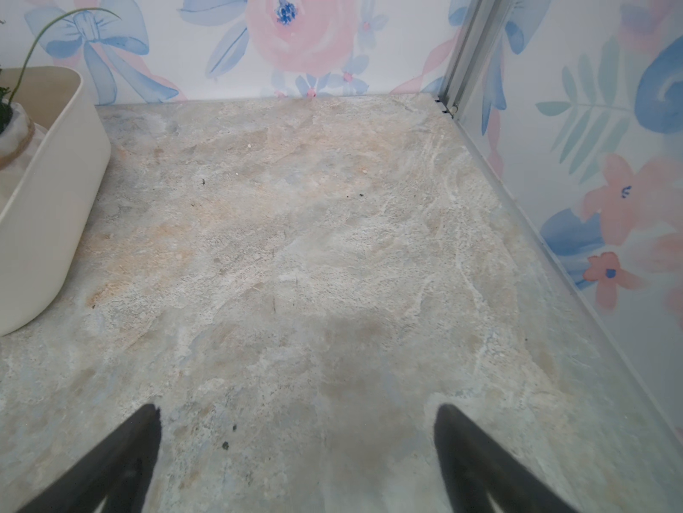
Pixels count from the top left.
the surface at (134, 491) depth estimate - 72 mm
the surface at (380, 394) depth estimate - 212 mm
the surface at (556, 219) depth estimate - 368 mm
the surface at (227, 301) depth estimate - 234 mm
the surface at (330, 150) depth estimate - 364 mm
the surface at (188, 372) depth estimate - 198 mm
